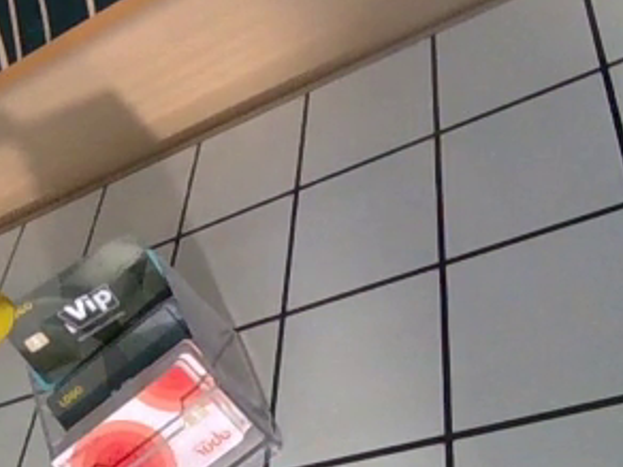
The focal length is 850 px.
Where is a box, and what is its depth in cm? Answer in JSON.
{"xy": [154, 414], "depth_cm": 42.6}
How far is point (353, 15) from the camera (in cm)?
60.2
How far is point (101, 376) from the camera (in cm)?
45.2
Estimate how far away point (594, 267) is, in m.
0.384
